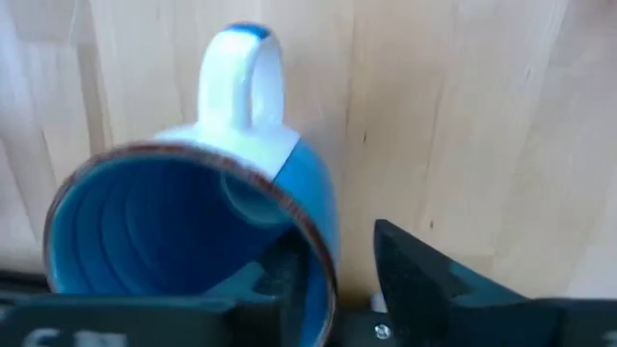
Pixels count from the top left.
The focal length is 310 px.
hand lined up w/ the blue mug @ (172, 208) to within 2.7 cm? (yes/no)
no
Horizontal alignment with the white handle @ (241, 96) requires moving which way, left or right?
left
